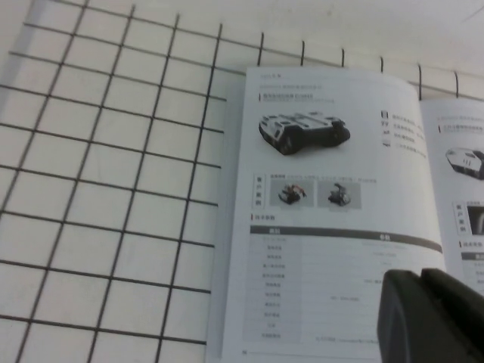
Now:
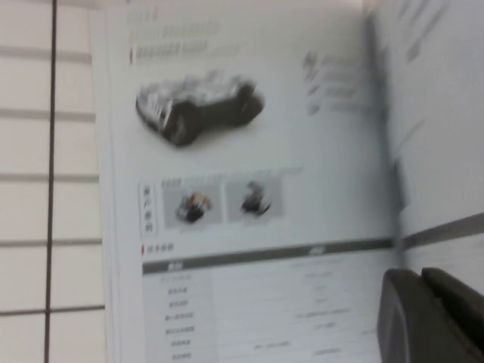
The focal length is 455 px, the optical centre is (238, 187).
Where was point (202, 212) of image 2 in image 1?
[298, 198]
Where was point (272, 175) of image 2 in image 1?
[355, 182]
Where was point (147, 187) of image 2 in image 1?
[259, 177]
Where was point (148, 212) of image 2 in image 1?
[259, 193]
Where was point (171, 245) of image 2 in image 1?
[273, 216]
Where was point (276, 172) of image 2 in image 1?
[358, 180]
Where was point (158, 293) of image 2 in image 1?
[259, 250]
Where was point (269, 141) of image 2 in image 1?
[355, 158]
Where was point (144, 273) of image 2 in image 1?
[251, 232]
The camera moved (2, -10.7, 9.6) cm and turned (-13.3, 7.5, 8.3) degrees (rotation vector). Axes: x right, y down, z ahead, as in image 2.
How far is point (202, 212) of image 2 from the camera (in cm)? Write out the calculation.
In image 1: (298, 198)
Lens distortion: small
With the camera's turn undone = (298, 198) rotated by (13.3, -7.5, -8.3) degrees = (232, 87)
Shift in y = 87 − 212 = -125 px
Pixels from centre = 87 − 187 = -100 px
Depth = (focal length × move down − pixels from centre × move ahead) ÷ shift = (455 × (-10.7) − (-100) × 9.6) ÷ (-125) = (-4868.5 − (-960)) ÷ (-125) = -3908.5 ÷ (-125) = 31.3 cm
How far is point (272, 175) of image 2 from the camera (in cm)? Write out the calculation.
In image 1: (355, 182)
Lens distortion: small
With the camera's turn undone = (355, 182) rotated by (13.3, -7.5, -8.3) degrees = (286, 63)
Shift in y = 63 − 175 = -112 px
Pixels from centre = 63 − 187 = -124 px
Depth = (focal length × move down − pixels from centre × move ahead) ÷ shift = (455 × (-10.7) − (-124) × 9.6) ÷ (-112) = (-4868.5 − (-1190.4)) ÷ (-112) = -3678.1 ÷ (-112) = 32.8 cm
